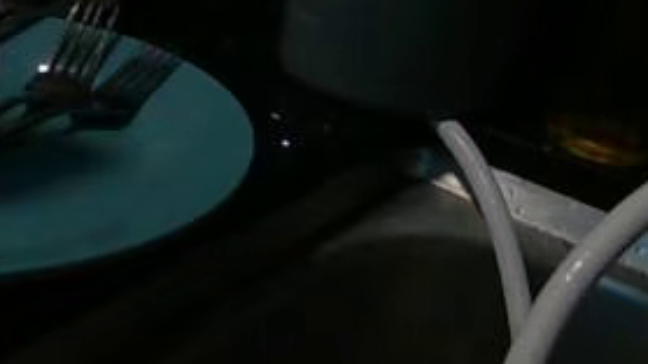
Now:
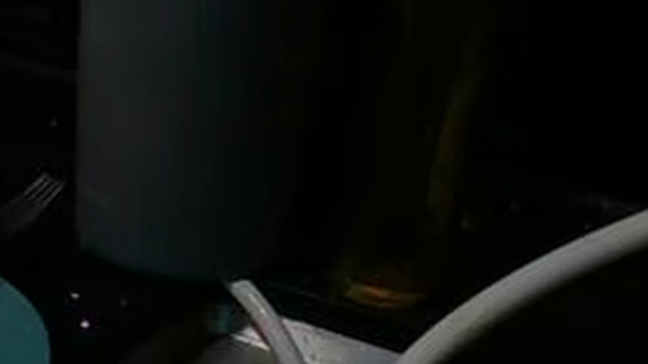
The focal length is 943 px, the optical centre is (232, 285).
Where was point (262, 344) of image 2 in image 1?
[463, 192]
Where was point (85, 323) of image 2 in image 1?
[285, 142]
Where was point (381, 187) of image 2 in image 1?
[620, 30]
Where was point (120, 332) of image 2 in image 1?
[319, 157]
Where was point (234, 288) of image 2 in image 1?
[441, 128]
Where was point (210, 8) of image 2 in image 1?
out of view
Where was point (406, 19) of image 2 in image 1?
out of view
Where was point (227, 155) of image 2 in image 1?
out of view
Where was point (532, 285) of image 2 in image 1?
out of view
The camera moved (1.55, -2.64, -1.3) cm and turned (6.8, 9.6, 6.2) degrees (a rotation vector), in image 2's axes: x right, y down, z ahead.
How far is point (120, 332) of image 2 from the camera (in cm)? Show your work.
Same point in image 1: (319, 157)
Lens distortion: small
Without the rotation = (319, 157) rotated by (-6.8, -9.6, -6.2) degrees = (152, 270)
Shift in y = 270 − 332 = -62 px
Pixels from centre = 270 − 285 = -15 px
Depth = (focal length × move down − pixels from centre × move ahead) / shift = (943 × (-2.64) − (-15) × (-1.3)) / (-62) = (-2489.52 − 19.5) / (-62) = -2509.02 / (-62) = 40.5 cm
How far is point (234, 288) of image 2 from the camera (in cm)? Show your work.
Same point in image 1: (441, 128)
Lens distortion: small
Without the rotation = (441, 128) rotated by (-6.8, -9.6, -6.2) degrees = (267, 231)
Shift in y = 231 − 288 = -57 px
Pixels from centre = 231 − 285 = -54 px
Depth = (focal length × move down − pixels from centre × move ahead) / shift = (943 × (-2.64) − (-54) × (-1.3)) / (-57) = (-2489.52 − 70.2) / (-57) = -2559.72 / (-57) = 44.9 cm
